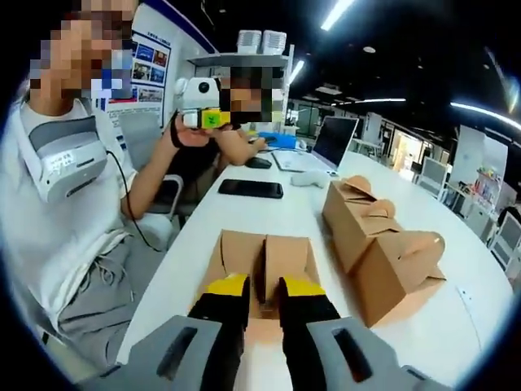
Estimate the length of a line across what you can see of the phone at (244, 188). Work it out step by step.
Real size ~ 17.3 cm
Edges: (219, 186), (283, 191)
Size in the image = sqrt((283 - 219)**2 + (191 - 186)**2) = 64 px
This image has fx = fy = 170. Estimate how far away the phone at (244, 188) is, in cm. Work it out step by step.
Distance from the camera = focal length * real size / size in the image = 170 * 17.3 / 64 = 46.0 cm
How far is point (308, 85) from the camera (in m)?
4.827
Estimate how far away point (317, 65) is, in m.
3.267
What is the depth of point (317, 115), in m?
5.117
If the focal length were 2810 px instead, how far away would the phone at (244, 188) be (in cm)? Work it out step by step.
Distance from the camera = focal length * real size / size in the image = 2810 * 17.3 / 64 = 759.6 cm
